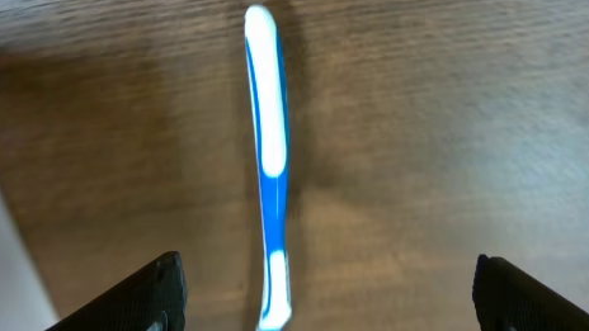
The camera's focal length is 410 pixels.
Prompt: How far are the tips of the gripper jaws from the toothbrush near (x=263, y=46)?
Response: 2.3 in.

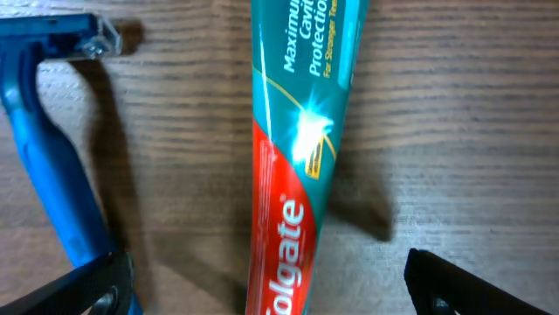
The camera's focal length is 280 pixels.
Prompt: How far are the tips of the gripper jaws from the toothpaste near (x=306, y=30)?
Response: 2.8 in.

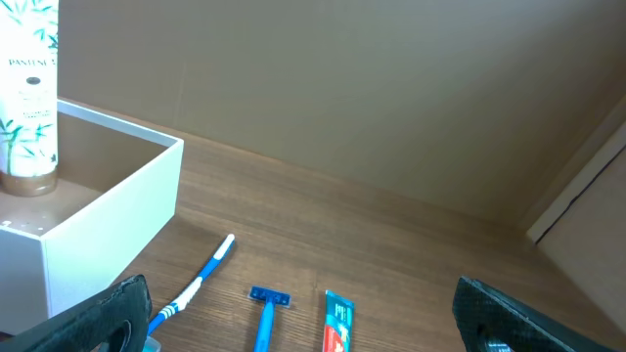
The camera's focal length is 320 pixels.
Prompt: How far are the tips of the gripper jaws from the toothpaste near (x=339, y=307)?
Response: 10.0 in.

